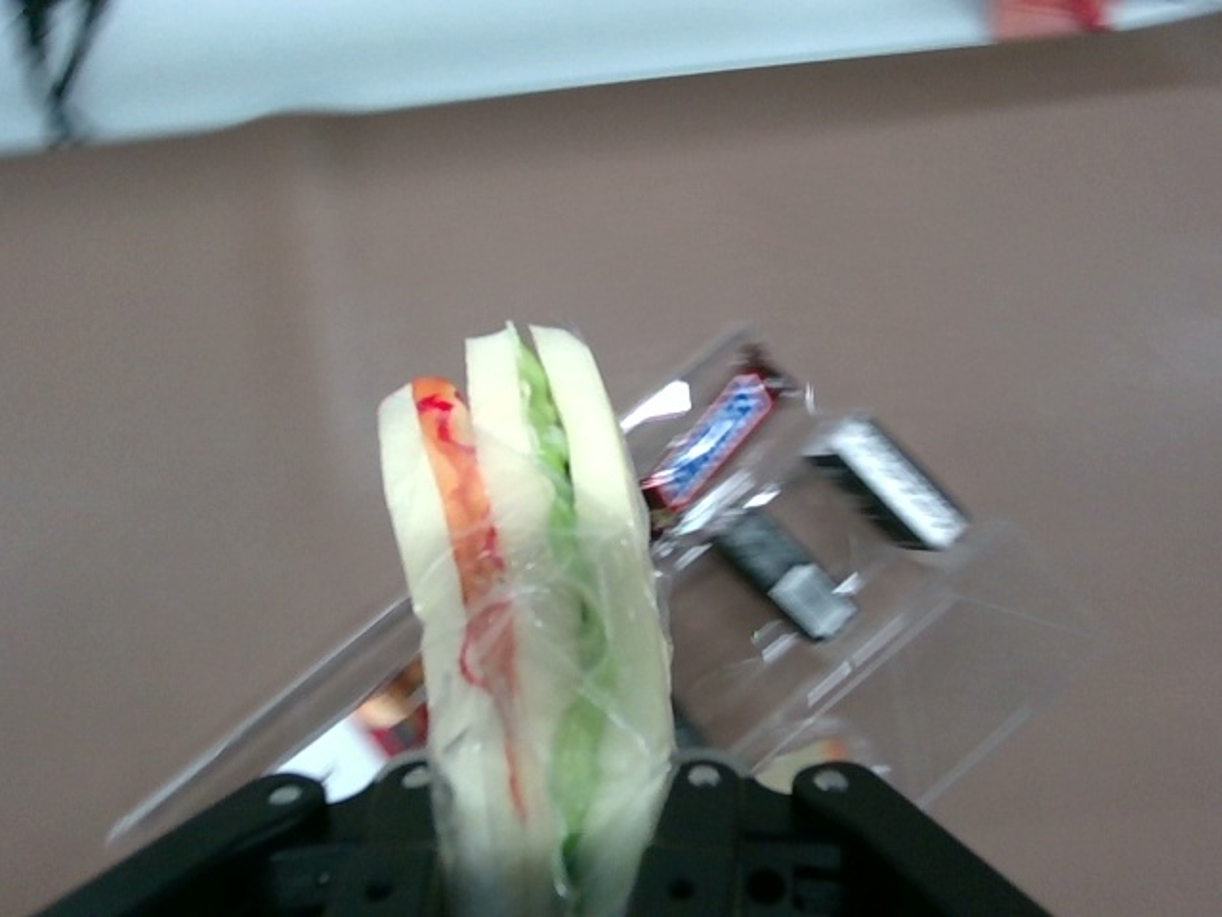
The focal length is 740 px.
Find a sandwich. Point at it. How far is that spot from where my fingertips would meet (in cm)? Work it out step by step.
Where the fingertips would meet: pixel (573, 712), depth: about 15.5 cm
Sandwich: pixel (520, 520), depth: about 12.3 cm
Ahead = object depth - fingertip depth = 12.3 - 15.5 = -3.2 cm
Right of the fingertips: about -0.7 cm
Down from the fingertips: about -4.3 cm
Total distance = sqrt(ahead^2 + right^2 + down^2) = sqrt((-3.2)^2 + (-0.7)^2 + (-4.3)^2) = 5.4 cm
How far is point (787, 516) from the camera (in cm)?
48.7
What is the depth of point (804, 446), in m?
0.496
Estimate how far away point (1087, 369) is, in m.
0.506
